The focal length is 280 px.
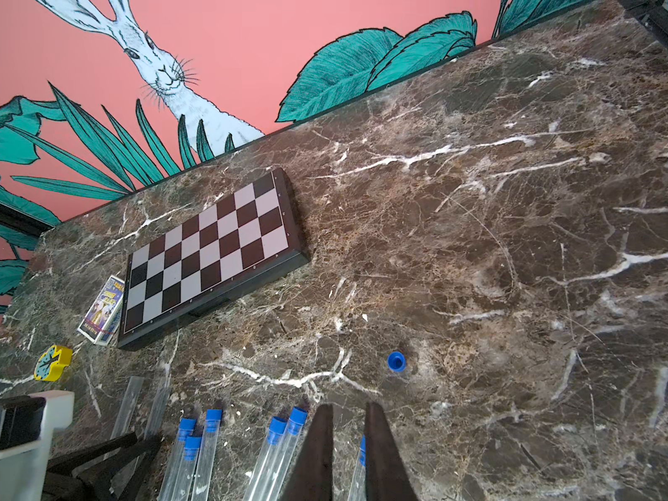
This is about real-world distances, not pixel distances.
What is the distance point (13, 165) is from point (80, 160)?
0.121 m

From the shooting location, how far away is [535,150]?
299 millimetres

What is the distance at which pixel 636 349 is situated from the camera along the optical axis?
0.202 m

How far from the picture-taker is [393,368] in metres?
0.250

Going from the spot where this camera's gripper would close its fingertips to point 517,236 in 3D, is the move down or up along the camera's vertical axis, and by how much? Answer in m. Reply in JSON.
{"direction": "up", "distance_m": 0.066}

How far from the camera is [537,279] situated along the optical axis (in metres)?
0.247

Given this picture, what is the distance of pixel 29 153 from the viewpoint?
0.536m

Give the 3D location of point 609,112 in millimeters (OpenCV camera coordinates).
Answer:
(291, -135, 286)

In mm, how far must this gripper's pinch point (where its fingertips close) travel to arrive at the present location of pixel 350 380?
192

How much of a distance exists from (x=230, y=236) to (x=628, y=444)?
42.0cm

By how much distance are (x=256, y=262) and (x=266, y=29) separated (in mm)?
301

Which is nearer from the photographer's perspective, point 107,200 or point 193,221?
point 193,221

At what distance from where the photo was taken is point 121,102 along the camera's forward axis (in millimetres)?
472

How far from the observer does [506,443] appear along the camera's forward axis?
8.20 inches

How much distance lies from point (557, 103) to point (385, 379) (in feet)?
1.128

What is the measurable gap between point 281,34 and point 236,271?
31.3 cm

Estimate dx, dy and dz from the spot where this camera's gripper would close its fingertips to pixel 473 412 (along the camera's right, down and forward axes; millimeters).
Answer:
(111, 72, 131)

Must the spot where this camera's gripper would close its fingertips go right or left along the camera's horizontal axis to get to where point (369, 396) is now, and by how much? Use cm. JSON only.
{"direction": "right", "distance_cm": 2.9}

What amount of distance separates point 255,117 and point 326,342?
394mm

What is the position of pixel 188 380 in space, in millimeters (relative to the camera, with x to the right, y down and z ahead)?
(-177, 148, 346)

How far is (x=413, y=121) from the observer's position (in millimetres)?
385

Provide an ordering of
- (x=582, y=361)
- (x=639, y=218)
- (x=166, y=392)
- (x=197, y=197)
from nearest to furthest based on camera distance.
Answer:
1. (x=582, y=361)
2. (x=639, y=218)
3. (x=166, y=392)
4. (x=197, y=197)

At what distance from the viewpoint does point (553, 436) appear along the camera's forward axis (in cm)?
20.0

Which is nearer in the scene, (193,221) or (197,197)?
(193,221)

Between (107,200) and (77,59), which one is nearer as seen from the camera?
(77,59)

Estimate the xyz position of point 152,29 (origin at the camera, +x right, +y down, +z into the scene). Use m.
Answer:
(-0.244, -0.277, 0.395)

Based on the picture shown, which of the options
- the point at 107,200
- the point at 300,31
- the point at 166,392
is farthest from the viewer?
the point at 107,200
